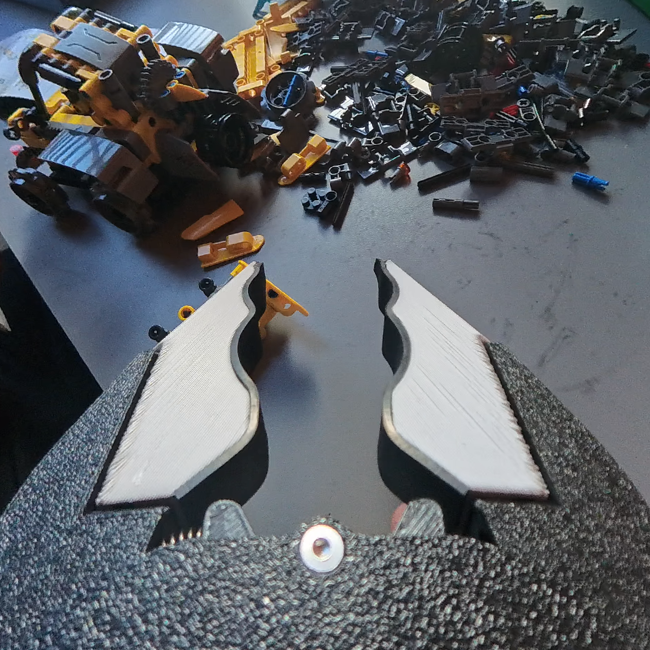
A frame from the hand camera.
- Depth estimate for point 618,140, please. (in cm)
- I'd say 19.8 cm.
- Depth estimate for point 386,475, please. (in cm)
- I'd say 8.0 cm.
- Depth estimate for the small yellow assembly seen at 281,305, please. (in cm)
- I'd say 17.8 cm.
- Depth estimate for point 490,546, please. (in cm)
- I'd say 5.4 cm.
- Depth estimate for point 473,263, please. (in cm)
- I'd say 18.6 cm.
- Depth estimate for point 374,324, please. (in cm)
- I'd say 18.4 cm.
